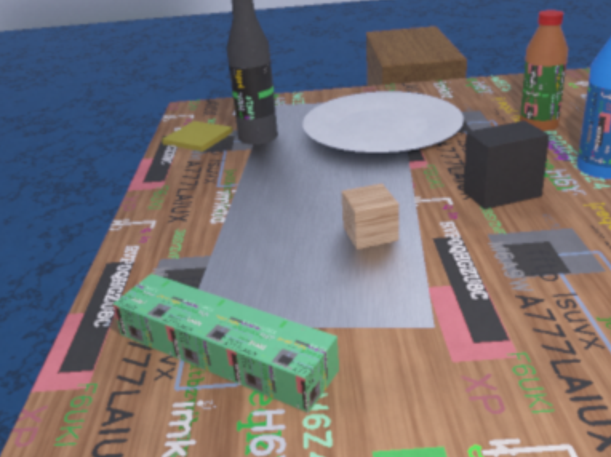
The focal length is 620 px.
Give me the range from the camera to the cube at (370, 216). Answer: around 24.7 inches
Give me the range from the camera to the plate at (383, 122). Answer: around 36.3 inches
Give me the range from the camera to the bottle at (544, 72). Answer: around 32.3 inches
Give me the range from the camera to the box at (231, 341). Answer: around 19.1 inches
